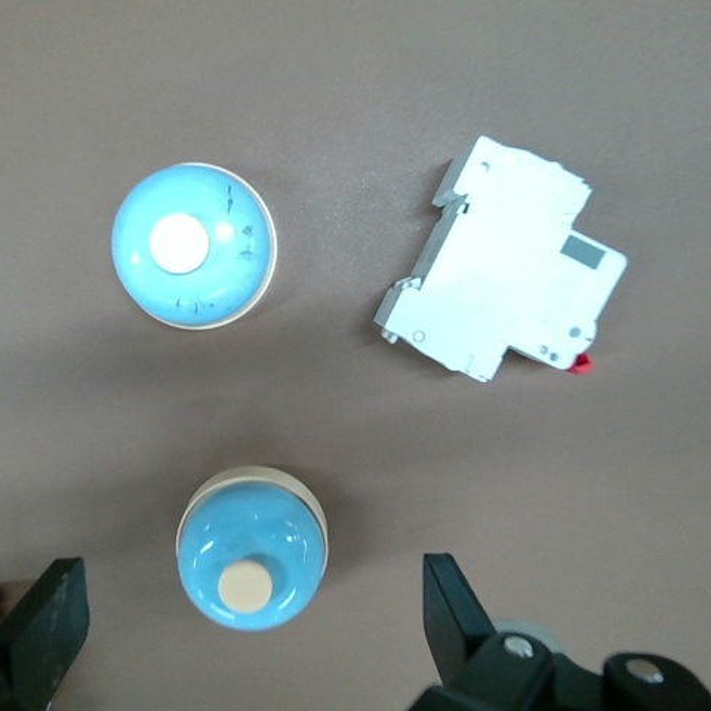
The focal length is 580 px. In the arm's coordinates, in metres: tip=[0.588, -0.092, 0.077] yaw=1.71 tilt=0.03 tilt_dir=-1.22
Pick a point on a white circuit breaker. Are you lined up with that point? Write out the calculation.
White circuit breaker: at (504, 282)
Spot straight below the gripper: (268, 491)
Offset right in the image ≈ 0.084 m
Offset up in the image ≈ 0.080 m
Image right, in the arm's axes = (cos(yaw), sin(yaw)) = (cos(1.71), sin(1.71)) = (-0.139, 0.990)
Image up, in the arm's axes = (-sin(yaw), cos(yaw)) = (-0.990, -0.139)
Move = offset right × image right + offset up × image up = 0.084 × (-0.139, 0.990) + 0.080 × (-0.990, -0.139) = (-0.091, 0.072) m
Target = tip + move = (0.588, -0.092) + (-0.091, 0.072) = (0.497, -0.020) m
Length of the move = √((-0.091)² + 0.072²) = 0.116 m
Lined up (within 0.02 m)? 0.116 ≥ 0.02, so no
